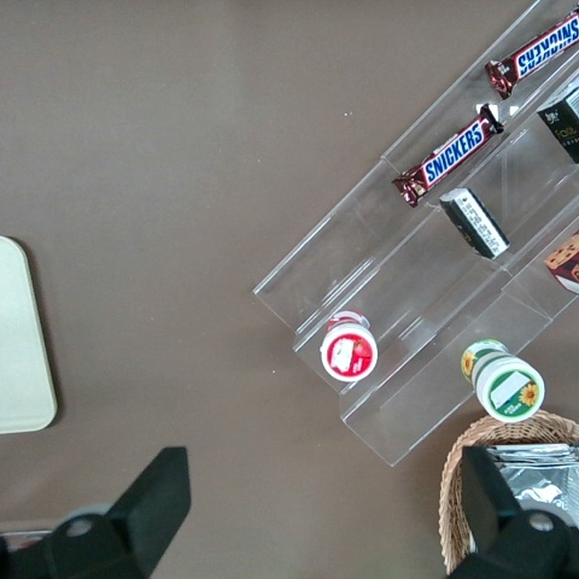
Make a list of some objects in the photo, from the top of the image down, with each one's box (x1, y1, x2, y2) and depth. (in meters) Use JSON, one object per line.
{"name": "chocolate bar", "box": [393, 105, 503, 207], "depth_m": 0.504}
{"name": "chocolate bar", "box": [440, 188, 509, 259], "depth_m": 0.436}
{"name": "white red-labeled container", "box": [320, 311, 378, 382], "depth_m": 0.415}
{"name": "white green-lidded container", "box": [461, 339, 545, 423], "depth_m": 0.383}

